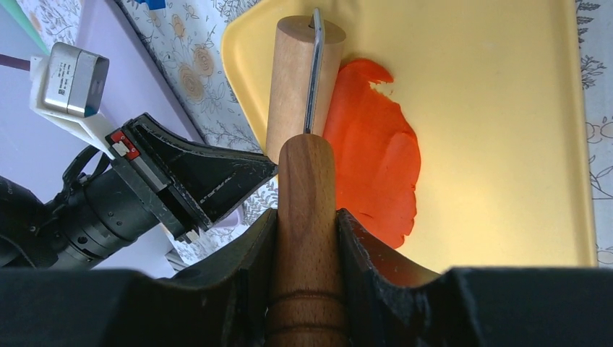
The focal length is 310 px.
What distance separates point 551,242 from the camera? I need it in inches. 7.1
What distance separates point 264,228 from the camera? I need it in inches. 4.5
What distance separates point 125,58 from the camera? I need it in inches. 14.3
